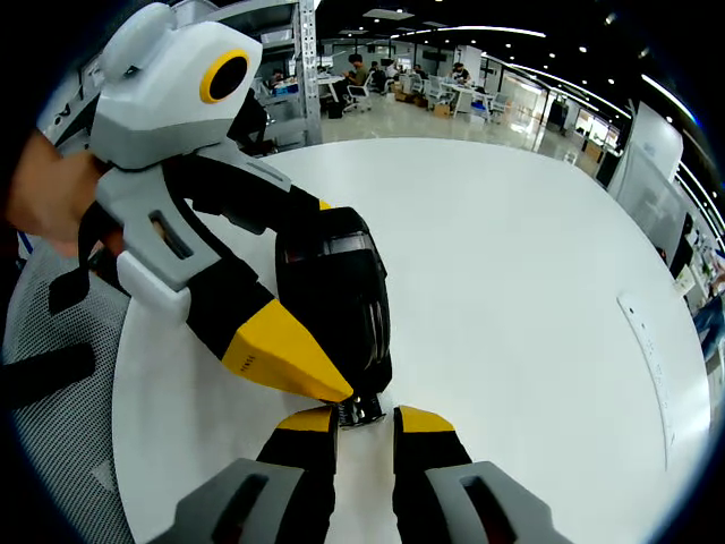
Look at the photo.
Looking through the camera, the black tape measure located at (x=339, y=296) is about 9 centimeters away.
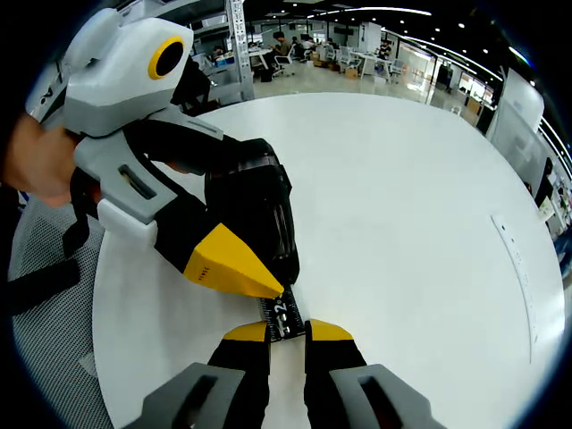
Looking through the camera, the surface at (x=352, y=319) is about 12 centimeters away.
